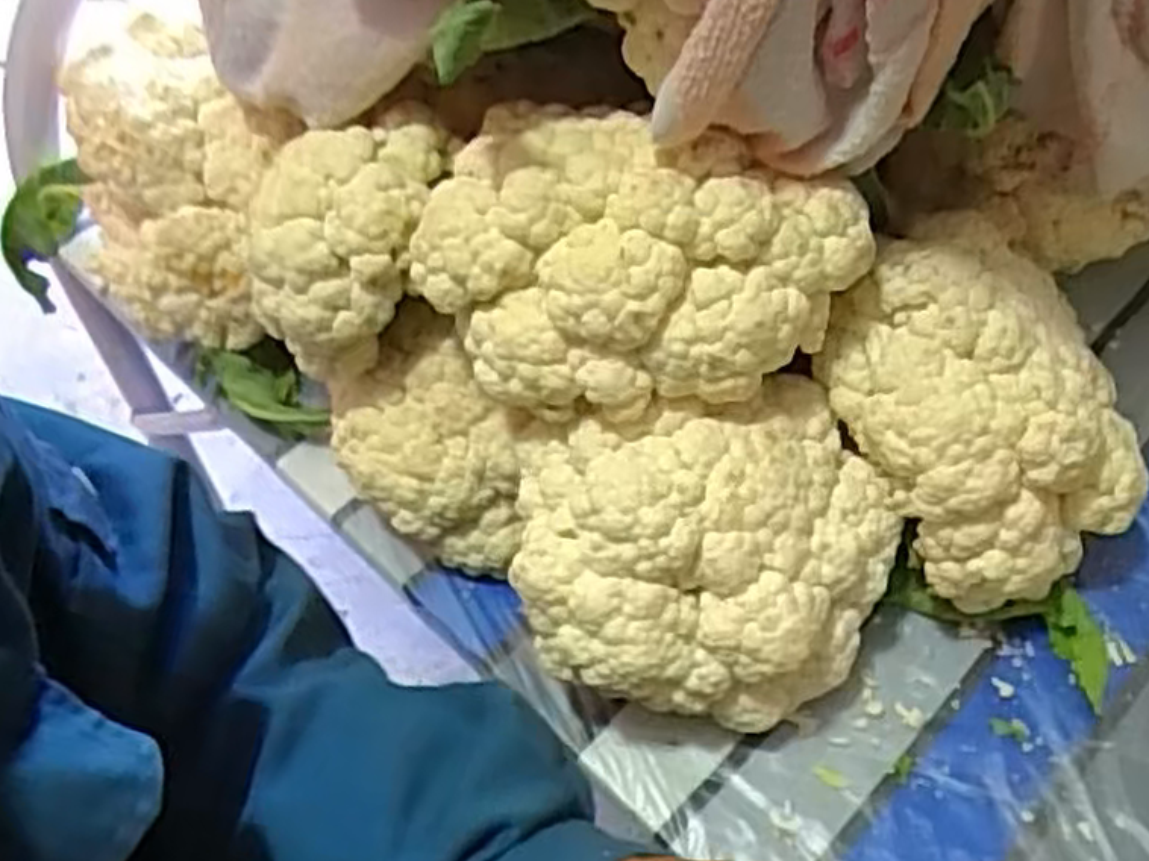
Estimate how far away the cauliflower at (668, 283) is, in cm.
42.5
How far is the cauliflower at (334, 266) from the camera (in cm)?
45.9
